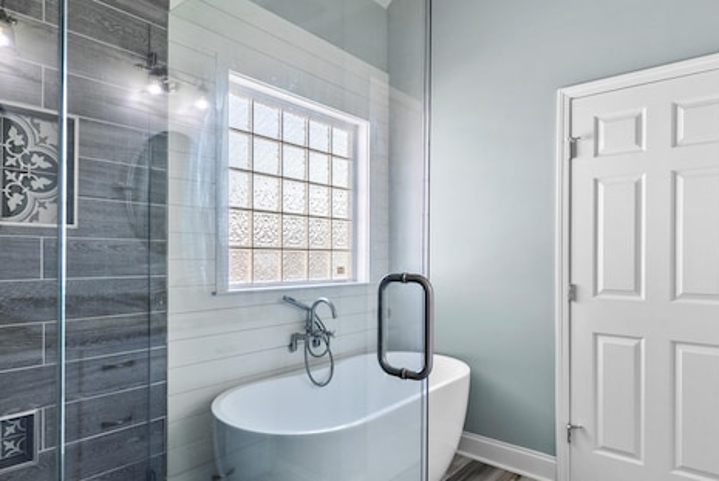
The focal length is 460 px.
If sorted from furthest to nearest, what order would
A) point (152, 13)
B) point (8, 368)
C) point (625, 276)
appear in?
point (625, 276) → point (152, 13) → point (8, 368)

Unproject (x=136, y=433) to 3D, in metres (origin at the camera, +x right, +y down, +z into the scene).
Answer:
(-0.73, 0.63, 1.47)

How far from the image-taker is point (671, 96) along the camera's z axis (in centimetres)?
211

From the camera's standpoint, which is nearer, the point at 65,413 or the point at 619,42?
the point at 65,413

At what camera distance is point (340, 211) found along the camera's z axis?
140cm

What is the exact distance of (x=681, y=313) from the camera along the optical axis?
207 cm

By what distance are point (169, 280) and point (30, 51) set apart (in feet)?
2.64

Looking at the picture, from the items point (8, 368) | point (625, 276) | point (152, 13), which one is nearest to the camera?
point (8, 368)

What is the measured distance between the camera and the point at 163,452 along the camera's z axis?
4.83 ft

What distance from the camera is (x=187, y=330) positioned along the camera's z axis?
1464 mm

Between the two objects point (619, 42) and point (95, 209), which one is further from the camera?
point (619, 42)

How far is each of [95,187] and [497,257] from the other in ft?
6.61

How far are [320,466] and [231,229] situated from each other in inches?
30.8

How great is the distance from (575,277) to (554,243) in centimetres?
20

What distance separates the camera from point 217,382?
1451 mm

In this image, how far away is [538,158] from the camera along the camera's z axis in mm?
2488

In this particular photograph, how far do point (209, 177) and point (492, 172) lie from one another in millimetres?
1727

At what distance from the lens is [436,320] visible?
2.80m

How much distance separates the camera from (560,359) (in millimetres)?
2362

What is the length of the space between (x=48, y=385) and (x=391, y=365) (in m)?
1.07

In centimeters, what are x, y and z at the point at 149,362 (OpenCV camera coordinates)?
(-69, 40, 148)

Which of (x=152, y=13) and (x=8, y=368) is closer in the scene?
(x=8, y=368)

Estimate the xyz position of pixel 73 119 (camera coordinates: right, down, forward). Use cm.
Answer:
(-90, -38, 144)
